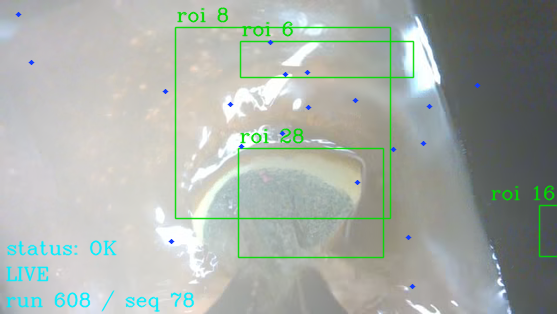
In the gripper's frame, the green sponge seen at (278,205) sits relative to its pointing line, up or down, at 1.8cm up.
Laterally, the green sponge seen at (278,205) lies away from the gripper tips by 0.1cm right.
